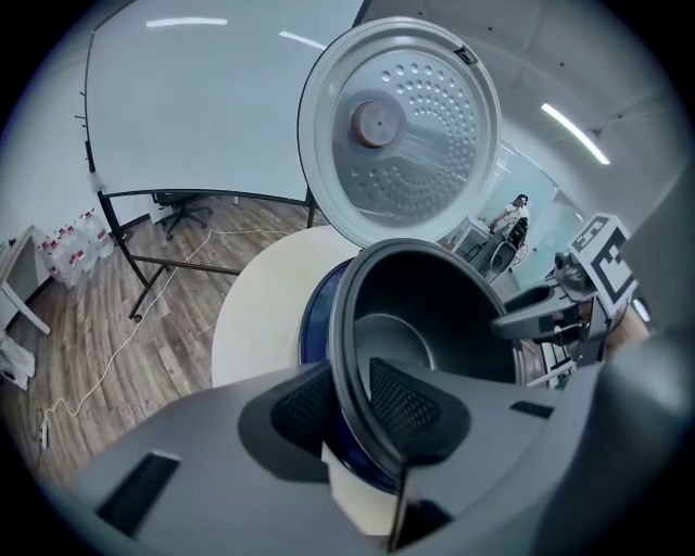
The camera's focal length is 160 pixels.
> what is distance between the pot at (434, 315) and point (294, 151)
Measure in centimetres.
56.3 centimeters.
> How much is the distance from point (443, 159) to point (283, 249), in centimetres?
46.6 centimeters.
> Judging from the image, how far is point (432, 190) from point (366, 133), in centimetres?
11.8 centimeters.
> How far does point (438, 207) lie from the point of view of this shot, in centimetres?
20.6 centimeters.
> which one is more distant point (443, 159) or point (283, 249)
Point (283, 249).
